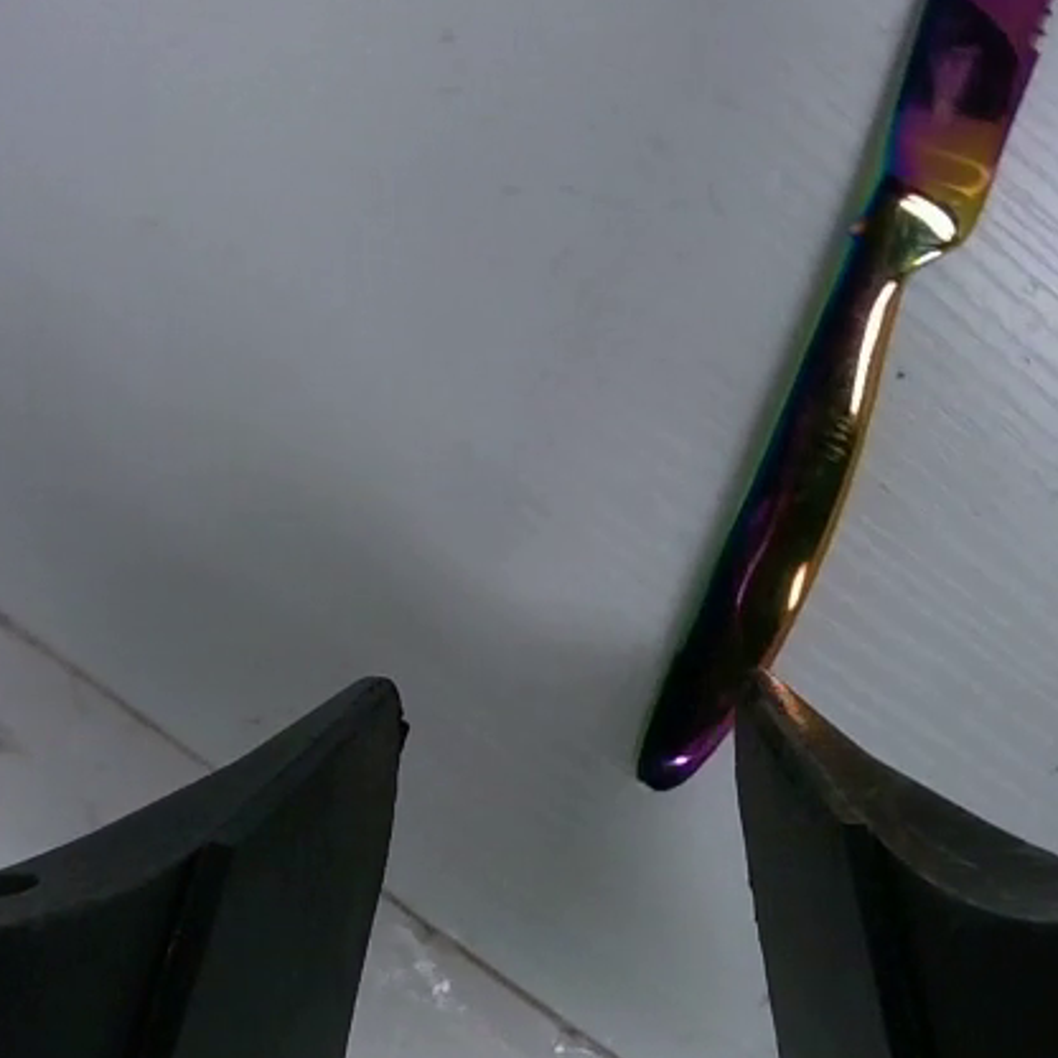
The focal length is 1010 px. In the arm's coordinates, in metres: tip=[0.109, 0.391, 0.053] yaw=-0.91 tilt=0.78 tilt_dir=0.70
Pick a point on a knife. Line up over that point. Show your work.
Knife: pixel (988, 3)
Where the gripper would land: (576, 669)
Gap right in the picture ≈ 0.065 m
Gap up in the picture ≈ 0.103 m
Picture right, in the arm's axes = (cos(yaw), sin(yaw)) = (cos(-0.91), sin(-0.91)) = (0.614, -0.790)
Picture up, in the arm's axes = (-sin(yaw), cos(yaw)) = (0.790, 0.614)
Move = gap right × picture right + gap up × picture up = 0.065 × (0.614, -0.790) + 0.103 × (0.790, 0.614) = (0.121, 0.012) m
New position = tip + move = (0.109, 0.391) + (0.121, 0.012) = (0.230, 0.403) m
Length of the move = √(0.121² + 0.012²) = 0.122 m
Already lined up (within 0.02 m)? 0.122 ≥ 0.02, so no
